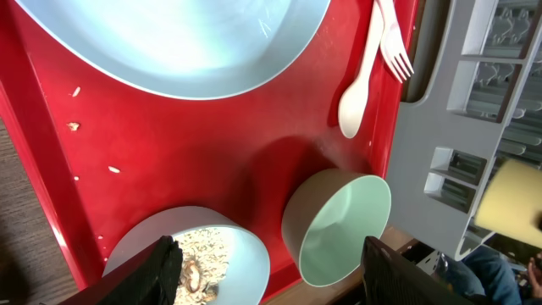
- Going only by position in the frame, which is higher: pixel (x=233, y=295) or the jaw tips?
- The jaw tips are higher in the frame.
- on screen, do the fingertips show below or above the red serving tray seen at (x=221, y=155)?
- In the picture, the fingertips are below the red serving tray seen at (x=221, y=155).
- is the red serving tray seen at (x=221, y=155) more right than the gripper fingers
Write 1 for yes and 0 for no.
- 0
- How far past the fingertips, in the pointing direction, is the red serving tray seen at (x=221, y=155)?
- The remaining forward travel before the fingers are even with the red serving tray seen at (x=221, y=155) is 11 centimeters.
